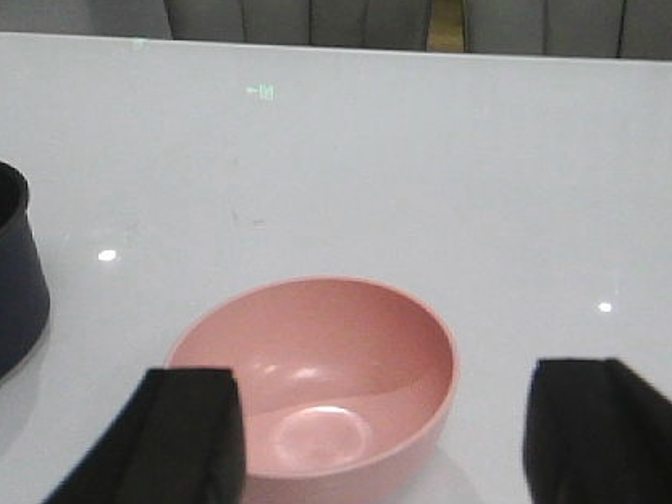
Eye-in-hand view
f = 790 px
> Looking at this photo, what's the depth of the surface at (x=68, y=149) in cm? Tell me briefly.
Roughly 72.4 cm.
> Looking at this photo, what's the depth of the surface at (x=235, y=46) in cm? Tell me briefly.
Roughly 94.3 cm.
> Looking at this photo, what's the depth of the surface at (x=39, y=306) in cm? Tell me briefly.
Roughly 48.4 cm.
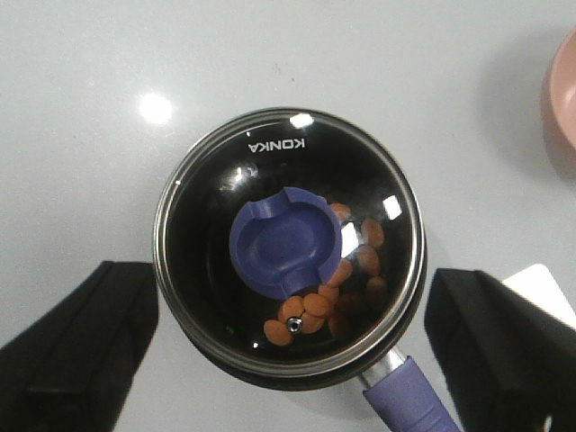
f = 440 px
> Looking at this photo, what's the depth of the surface at (x=102, y=238) in cm? Tell me briefly.
Roughly 38.2 cm.
> Looking at this photo, what's the depth of the surface at (x=167, y=344) in cm? Tell me briefly.
Roughly 36.6 cm.
> Looking at this photo, what's the depth of the surface at (x=529, y=374) in cm? Tell me briefly.
Roughly 7.4 cm.
